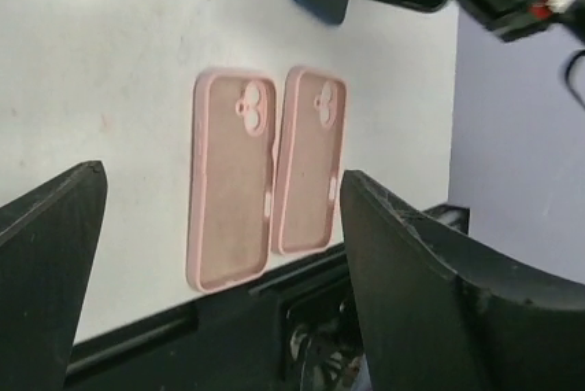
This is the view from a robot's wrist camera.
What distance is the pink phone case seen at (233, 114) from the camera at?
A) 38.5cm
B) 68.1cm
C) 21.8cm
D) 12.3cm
A) 38.5cm
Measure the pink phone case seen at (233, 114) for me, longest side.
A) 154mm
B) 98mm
A) 154mm
